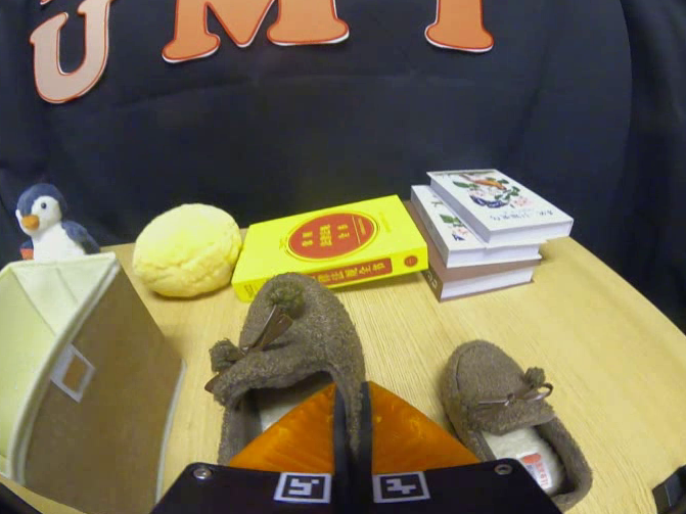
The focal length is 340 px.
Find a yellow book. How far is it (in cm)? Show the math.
Position in the image: (351, 242)
Edge pixels: (235, 265), (419, 230)
Size in the image = √((419 - 235)² + (265 - 230)²) = 187 px
Physical size ≈ 25.8 cm
Depth = focal length · physical size / size in the image = 340 · 25.8 / 187 = 46.9 cm
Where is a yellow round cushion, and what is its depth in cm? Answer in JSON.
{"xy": [187, 242], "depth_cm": 38.6}
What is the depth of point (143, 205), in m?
0.66
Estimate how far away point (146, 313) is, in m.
0.27
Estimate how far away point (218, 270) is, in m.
0.42
